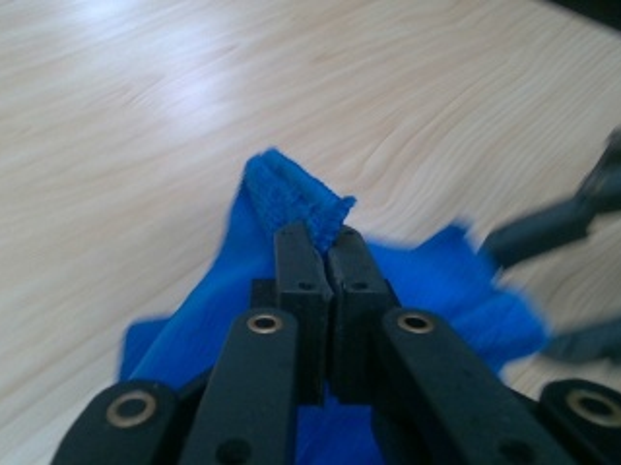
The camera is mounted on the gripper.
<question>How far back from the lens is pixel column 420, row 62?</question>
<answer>Approximately 357 mm.</answer>
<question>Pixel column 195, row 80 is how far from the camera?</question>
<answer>Approximately 303 mm.</answer>
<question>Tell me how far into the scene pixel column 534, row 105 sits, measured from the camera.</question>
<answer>Approximately 344 mm.</answer>
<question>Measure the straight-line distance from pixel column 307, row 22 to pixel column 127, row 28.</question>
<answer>Approximately 155 mm.</answer>
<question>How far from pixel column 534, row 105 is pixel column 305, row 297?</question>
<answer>Approximately 336 mm.</answer>
